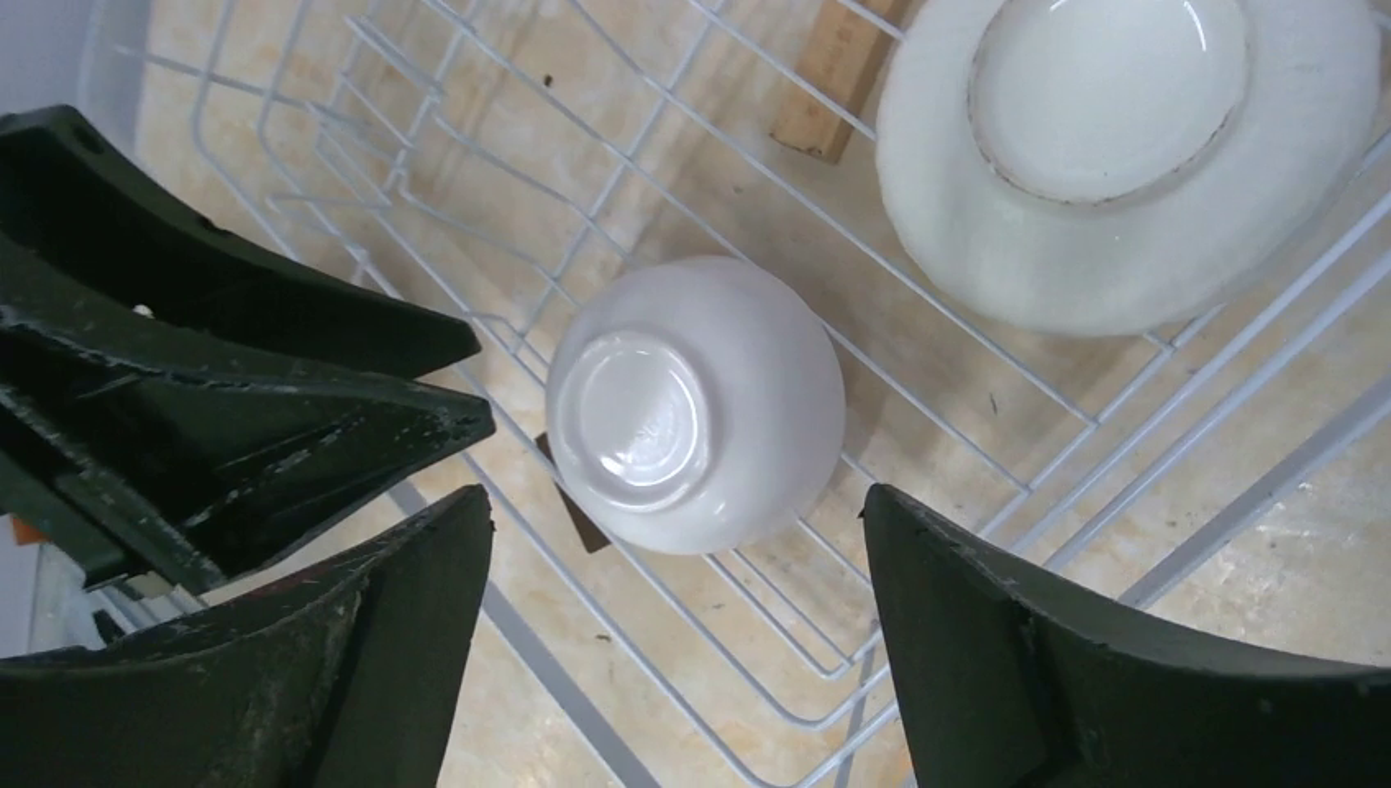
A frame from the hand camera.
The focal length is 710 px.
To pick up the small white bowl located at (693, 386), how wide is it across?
10.0 centimeters
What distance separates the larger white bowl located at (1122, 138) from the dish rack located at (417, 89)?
33.4 centimeters
